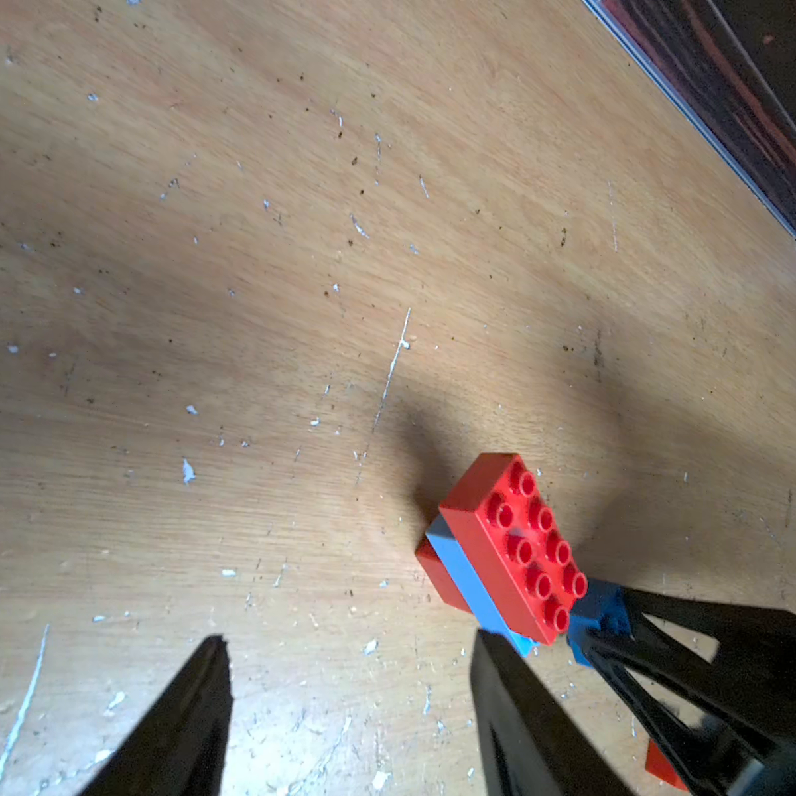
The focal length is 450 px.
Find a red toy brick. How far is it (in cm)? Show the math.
Pixel: (499, 518)
Endpoints: (476, 573), (556, 525)
Span in the image = sqrt((556 - 476)^2 + (573 - 525)^2) = 93 px
Physical span: about 3.4 cm
Distance from the camera = focal length * physical span / span in the image = 450 * 3.4 / 93 = 16.5 cm
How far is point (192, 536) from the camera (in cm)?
16.2
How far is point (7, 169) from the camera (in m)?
0.14
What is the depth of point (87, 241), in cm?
15.1
